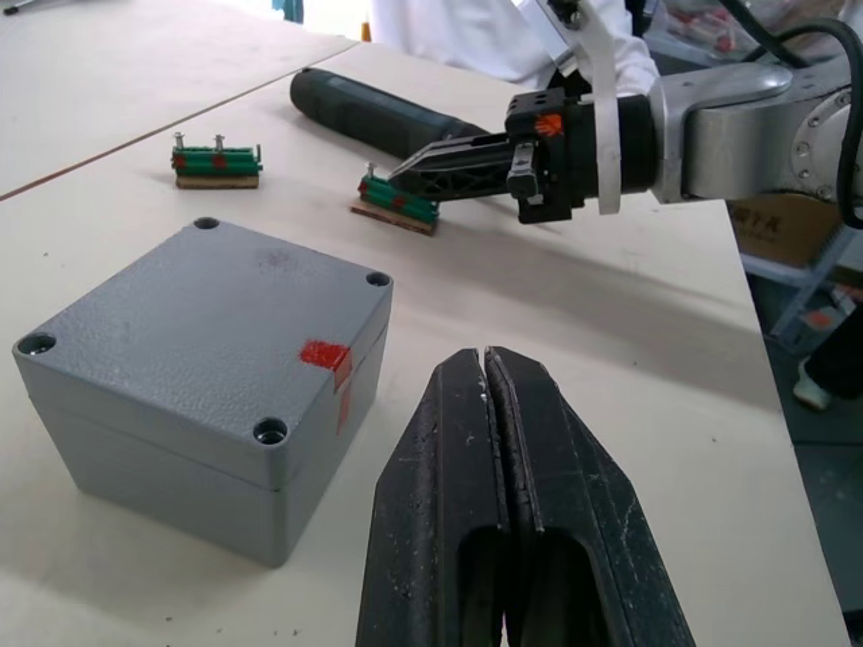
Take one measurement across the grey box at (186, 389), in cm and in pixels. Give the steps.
Actual span ≈ 9.2 cm
Opposite edges: (138, 509), (250, 230)
Span in pixels = √((250 - 138)² + (509 - 230)²) = 301 px
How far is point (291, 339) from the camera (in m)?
0.14
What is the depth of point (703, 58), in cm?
114.6
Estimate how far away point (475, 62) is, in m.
0.93
